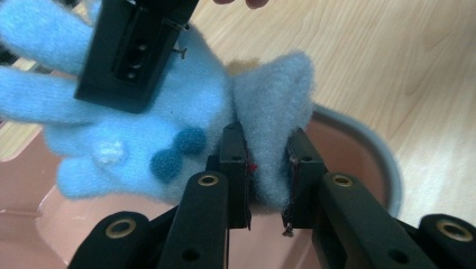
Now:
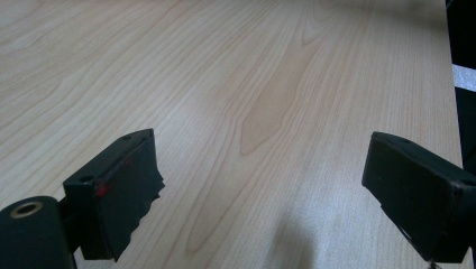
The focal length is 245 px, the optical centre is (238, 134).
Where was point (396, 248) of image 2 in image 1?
out of view
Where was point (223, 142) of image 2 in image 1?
[410, 47]
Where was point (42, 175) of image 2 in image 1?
[317, 69]
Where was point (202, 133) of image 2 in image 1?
[395, 44]
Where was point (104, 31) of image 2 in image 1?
out of view
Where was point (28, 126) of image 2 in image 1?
[297, 48]
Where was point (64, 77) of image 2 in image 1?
[301, 22]
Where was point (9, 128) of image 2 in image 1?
[289, 50]
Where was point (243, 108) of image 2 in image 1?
[418, 27]
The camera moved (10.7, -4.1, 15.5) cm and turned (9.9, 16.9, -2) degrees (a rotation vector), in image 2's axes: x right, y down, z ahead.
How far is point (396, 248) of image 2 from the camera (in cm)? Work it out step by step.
Same point in image 1: out of view, so can't triangulate
Depth by eye ≈ 11.9 cm
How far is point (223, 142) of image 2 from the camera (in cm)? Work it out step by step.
Same point in image 1: (410, 47)
Lens distortion: small
Without the rotation = (410, 47) rotated by (-9.9, -16.9, 2) degrees = (316, 105)
Disparity in x = 316 − 223 = 93 px
Pixels from centre = 316 − 238 = 78 px
Depth = (focal length × move right − pixels from centre × move ahead) / disparity = (245 × 10.7 − 78 × 15.5) / 93 = (2621.5 − 1209) / 93 = 1412.5 / 93 = 15.2 cm
